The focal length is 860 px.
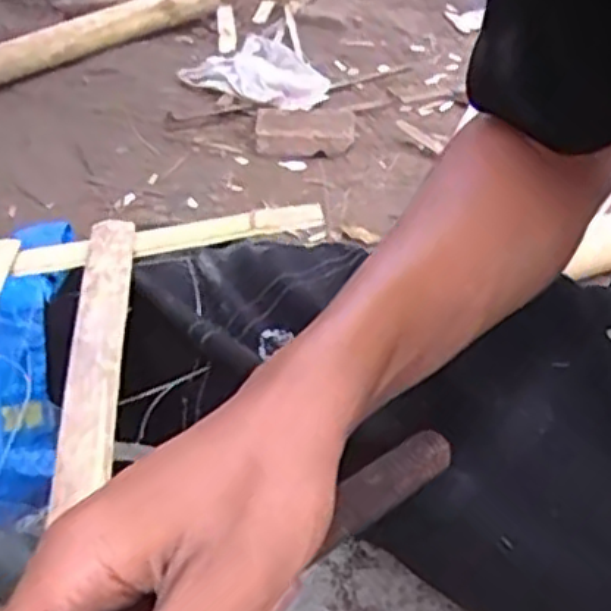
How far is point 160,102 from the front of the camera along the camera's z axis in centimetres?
144.9

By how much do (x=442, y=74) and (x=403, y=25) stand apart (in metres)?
0.22

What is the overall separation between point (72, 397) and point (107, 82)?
115.8cm

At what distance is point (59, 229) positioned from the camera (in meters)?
1.01

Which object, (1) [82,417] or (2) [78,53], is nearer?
(1) [82,417]

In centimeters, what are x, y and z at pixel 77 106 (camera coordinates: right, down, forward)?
(-37.6, -32.8, 144.6)

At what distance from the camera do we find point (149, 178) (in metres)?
1.30

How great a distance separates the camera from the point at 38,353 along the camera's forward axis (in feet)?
2.12

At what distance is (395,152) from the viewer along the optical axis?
1348 mm

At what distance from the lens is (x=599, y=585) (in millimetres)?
354

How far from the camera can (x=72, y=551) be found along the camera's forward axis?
0.25 meters

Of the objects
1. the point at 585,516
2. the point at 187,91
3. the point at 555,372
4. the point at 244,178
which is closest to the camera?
the point at 585,516

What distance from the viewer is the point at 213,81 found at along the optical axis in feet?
4.93

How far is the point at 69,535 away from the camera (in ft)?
0.82

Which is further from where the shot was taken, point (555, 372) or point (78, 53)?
point (78, 53)

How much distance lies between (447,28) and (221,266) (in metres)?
1.28

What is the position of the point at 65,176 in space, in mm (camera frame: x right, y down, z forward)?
(-356, -191, 1301)

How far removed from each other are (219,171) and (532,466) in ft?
3.32

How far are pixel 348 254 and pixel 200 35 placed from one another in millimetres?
1250

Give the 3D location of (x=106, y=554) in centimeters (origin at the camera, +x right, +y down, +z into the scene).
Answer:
(-5.6, 7.0, 24.7)

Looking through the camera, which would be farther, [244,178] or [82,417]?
[244,178]

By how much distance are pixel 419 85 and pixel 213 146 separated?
0.41m

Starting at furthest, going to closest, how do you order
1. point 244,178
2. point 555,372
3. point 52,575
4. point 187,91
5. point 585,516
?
point 187,91 → point 244,178 → point 555,372 → point 585,516 → point 52,575
